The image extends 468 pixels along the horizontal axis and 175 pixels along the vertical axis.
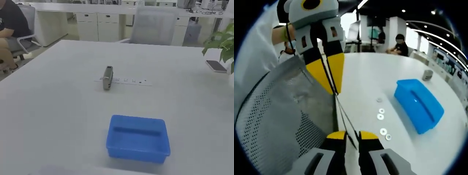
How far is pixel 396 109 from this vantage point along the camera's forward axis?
18.8cm

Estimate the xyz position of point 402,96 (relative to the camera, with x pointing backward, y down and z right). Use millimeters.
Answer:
(-184, 9, 142)

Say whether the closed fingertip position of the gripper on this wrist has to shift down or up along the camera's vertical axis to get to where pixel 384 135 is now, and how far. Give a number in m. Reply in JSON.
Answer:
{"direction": "down", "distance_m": 0.029}

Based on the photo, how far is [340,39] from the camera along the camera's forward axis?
0.08 meters

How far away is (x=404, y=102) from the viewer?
0.18m

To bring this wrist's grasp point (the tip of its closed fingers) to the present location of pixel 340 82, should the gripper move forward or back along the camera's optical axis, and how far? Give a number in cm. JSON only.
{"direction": "back", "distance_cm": 4.0}

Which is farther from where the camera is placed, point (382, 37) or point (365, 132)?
point (382, 37)

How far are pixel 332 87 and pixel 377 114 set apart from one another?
0.14 m

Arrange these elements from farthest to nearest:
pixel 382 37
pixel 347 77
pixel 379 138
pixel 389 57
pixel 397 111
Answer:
pixel 382 37 → pixel 389 57 → pixel 347 77 → pixel 397 111 → pixel 379 138

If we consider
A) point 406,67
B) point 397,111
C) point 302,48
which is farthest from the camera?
point 406,67

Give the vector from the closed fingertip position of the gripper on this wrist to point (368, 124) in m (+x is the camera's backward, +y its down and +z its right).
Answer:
(-0.036, 0.010, 0.033)

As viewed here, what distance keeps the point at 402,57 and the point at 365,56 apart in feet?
1.67

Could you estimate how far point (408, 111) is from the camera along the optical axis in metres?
0.16

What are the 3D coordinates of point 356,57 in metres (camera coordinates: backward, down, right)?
(-0.537, -0.269, 0.037)

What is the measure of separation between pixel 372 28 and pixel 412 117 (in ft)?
6.18

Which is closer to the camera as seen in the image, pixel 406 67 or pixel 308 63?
pixel 308 63

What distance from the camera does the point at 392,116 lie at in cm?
17.2

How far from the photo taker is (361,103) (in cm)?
20.9

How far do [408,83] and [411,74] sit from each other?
9.10 inches

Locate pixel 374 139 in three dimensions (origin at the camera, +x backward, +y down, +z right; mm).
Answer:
(-75, 54, 26)

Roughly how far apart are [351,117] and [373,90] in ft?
0.39

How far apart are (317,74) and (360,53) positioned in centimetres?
65.9

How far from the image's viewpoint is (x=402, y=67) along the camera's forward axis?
43.6 centimetres

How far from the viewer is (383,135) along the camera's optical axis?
13.8cm

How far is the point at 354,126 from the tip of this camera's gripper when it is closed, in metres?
0.04

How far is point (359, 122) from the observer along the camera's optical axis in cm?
16.7

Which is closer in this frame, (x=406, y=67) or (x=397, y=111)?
(x=397, y=111)
